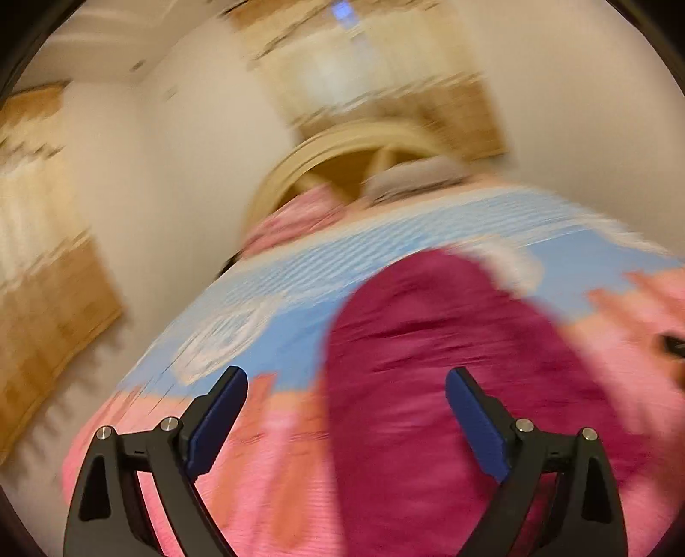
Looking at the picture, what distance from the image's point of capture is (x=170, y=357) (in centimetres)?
61.9

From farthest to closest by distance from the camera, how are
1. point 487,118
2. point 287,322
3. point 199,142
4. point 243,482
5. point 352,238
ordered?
point 199,142 > point 487,118 > point 352,238 > point 287,322 > point 243,482

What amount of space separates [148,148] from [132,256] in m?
1.031

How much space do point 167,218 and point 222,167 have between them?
2.093 feet

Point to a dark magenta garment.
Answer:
(450, 364)

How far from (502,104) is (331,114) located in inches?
47.95

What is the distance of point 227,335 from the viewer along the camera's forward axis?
61.2 cm

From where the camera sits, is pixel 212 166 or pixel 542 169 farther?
pixel 212 166

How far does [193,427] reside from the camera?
0.210 ft

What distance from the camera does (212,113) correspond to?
1.491 m

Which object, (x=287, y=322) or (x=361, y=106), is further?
(x=361, y=106)

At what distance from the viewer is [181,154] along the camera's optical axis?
1.651 m

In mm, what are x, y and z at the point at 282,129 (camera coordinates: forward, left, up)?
(1546, 437, 1160)

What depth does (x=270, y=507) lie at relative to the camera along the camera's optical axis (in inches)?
8.05

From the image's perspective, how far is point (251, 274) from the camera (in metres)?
1.055

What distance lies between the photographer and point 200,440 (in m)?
0.063

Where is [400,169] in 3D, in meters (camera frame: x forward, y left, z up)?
(1.348, -0.312, 0.706)

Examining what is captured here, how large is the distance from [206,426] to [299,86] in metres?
1.974
